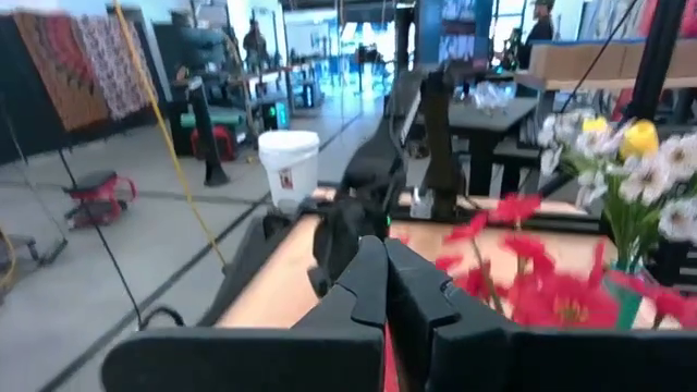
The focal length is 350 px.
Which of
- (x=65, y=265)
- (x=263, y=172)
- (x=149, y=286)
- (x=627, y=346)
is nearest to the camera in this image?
(x=627, y=346)

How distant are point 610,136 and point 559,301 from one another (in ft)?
0.889

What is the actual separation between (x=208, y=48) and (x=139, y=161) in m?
1.736

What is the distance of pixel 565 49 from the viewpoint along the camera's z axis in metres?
2.215

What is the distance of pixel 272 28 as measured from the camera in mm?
5330

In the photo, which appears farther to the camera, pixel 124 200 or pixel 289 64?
pixel 289 64

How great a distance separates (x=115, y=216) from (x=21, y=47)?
2.787m

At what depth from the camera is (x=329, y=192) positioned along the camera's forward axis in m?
1.117

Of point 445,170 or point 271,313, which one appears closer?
point 271,313

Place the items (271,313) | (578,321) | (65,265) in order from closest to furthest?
(578,321) → (271,313) → (65,265)

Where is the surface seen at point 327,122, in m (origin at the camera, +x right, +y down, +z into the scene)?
(-0.372, -1.205, 5.509)

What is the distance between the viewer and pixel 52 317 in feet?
6.477

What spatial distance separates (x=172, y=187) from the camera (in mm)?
3751

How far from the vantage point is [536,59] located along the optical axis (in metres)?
2.371

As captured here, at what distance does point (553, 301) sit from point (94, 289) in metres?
2.680

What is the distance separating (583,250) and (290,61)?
5.463 metres

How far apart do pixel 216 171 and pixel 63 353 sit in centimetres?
235.2

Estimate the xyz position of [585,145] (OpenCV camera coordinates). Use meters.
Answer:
(0.281, -0.065, 0.420)

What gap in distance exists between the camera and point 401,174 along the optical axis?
50.0 centimetres

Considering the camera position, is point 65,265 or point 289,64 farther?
point 289,64

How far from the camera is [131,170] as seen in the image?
4.260 m

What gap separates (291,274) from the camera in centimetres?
73.2

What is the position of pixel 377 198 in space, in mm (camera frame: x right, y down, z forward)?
(36, -1, 483)
